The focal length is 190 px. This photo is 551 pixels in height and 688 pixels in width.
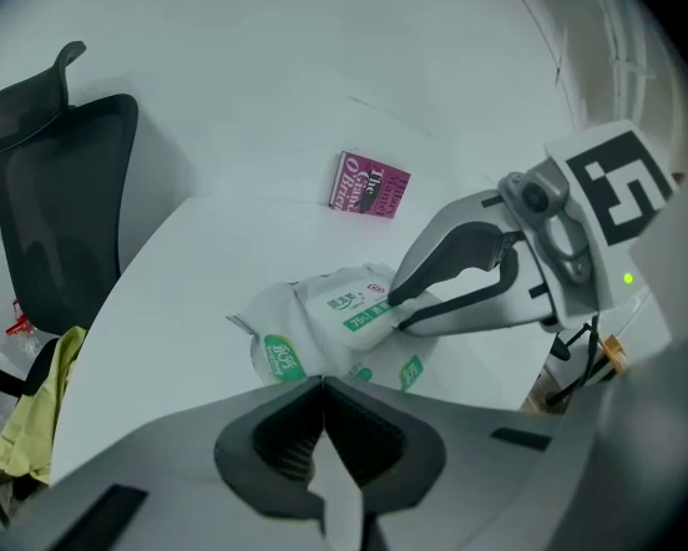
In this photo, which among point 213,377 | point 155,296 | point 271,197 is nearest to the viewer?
point 213,377

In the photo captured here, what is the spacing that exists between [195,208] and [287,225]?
21.2 cm

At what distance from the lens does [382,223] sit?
1.886ft

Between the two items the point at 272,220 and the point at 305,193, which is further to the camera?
the point at 305,193

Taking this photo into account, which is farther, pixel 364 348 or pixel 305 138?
pixel 305 138

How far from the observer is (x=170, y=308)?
14.0 centimetres

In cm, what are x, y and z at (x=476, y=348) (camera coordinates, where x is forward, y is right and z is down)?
(25.1, 20.6, 10.9)

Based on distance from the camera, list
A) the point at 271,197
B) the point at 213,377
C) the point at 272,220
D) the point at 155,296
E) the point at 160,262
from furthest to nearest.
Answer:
the point at 271,197
the point at 272,220
the point at 160,262
the point at 155,296
the point at 213,377

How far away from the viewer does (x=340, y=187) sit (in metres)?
0.515

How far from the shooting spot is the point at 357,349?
5.24 inches

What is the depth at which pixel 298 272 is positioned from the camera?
0.253 m

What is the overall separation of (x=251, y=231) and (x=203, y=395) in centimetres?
27.6

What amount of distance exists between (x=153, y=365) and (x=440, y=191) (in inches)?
36.74

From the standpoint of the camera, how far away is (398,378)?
5.40 inches

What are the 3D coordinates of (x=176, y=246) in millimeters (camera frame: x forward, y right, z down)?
(214, -245, -46)

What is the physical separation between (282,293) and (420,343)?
12.4 centimetres

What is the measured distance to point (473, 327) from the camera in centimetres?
11.5

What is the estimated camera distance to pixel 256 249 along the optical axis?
26.7 centimetres

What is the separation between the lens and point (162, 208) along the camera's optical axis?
0.356m

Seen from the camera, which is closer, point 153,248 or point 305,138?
point 153,248

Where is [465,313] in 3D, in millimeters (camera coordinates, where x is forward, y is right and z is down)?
(118, 83, 25)

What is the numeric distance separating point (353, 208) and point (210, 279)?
47.8 centimetres

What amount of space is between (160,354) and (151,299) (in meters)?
0.072
